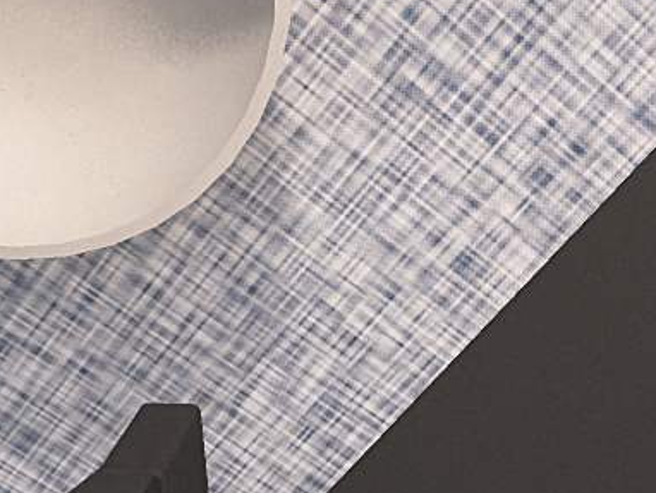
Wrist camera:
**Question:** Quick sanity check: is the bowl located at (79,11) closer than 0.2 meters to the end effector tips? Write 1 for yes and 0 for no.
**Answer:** 1

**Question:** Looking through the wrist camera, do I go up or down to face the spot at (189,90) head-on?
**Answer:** up

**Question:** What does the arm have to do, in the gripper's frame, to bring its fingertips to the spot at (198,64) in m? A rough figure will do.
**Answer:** 0.06 meters left; 0.05 meters up; 0.07 meters forward

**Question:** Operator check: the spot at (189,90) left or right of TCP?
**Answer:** left

